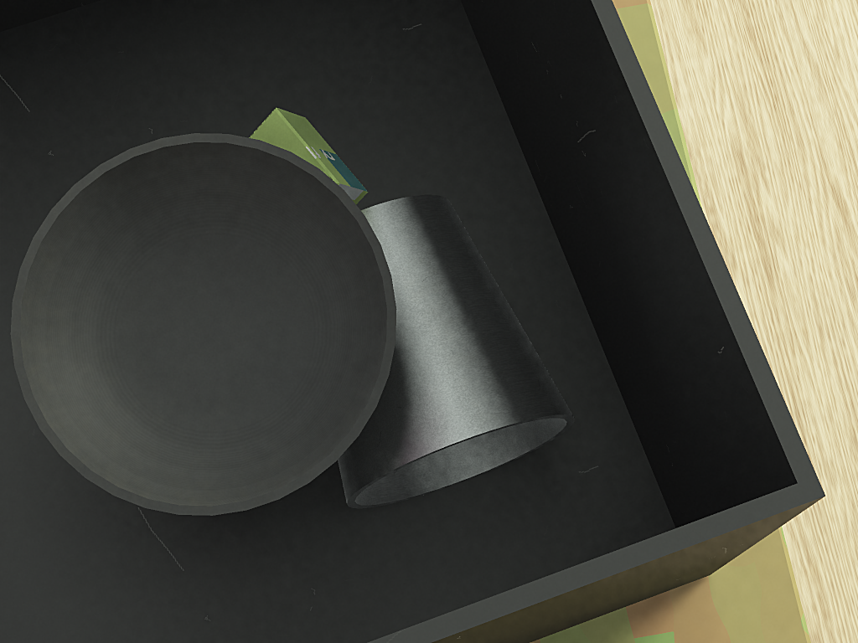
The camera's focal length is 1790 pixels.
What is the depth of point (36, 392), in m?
0.570
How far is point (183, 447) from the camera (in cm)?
58.8
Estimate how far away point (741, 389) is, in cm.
51.9
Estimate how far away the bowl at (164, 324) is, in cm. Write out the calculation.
Physical span ≈ 12.3 cm
Opposite edges: (11, 324), (395, 324)
Span in pixels = 395 - 11 = 384 px
Depth = focal length · physical span / span in pixels = 1790 · 12.3 / 384 = 57.3 cm
